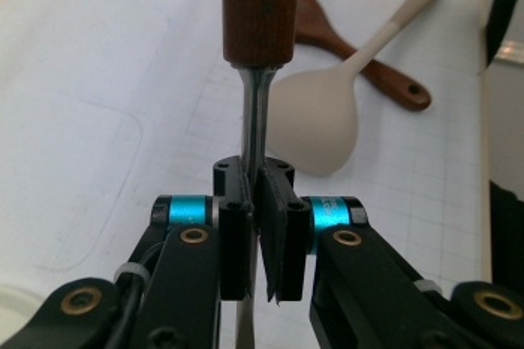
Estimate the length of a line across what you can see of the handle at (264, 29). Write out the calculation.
True size ≈ 1.8 cm
Opposite edges: (223, 29), (294, 29)
Size in the image = 294 - 223 = 71 px
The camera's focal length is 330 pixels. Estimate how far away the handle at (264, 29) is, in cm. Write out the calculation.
Distance from the camera = focal length * true size / size in the image = 330 * 1.8 / 71 = 8.4 cm
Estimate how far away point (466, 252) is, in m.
0.235
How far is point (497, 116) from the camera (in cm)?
96.5
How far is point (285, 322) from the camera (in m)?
0.220
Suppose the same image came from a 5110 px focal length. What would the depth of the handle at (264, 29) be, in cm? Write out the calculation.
Distance from the camera = focal length * true size / size in the image = 5110 * 1.8 / 71 = 129.5 cm
